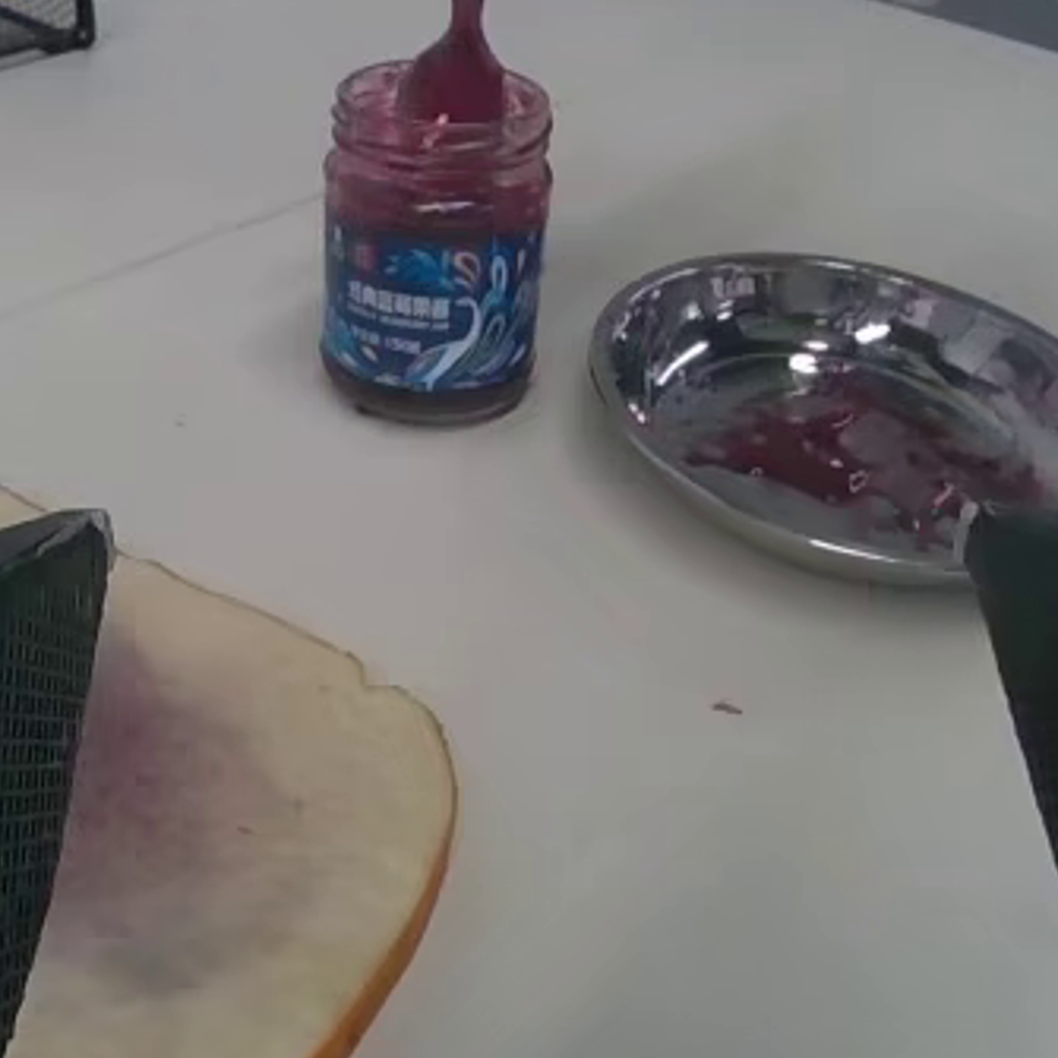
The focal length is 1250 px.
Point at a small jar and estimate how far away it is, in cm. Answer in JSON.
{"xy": [434, 203], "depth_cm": 29.3}
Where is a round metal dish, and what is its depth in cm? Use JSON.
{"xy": [835, 408], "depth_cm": 34.1}
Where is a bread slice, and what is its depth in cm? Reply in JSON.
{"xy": [260, 825], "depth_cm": 21.2}
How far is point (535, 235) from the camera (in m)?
0.309
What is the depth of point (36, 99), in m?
0.475
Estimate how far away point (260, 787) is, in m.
0.218
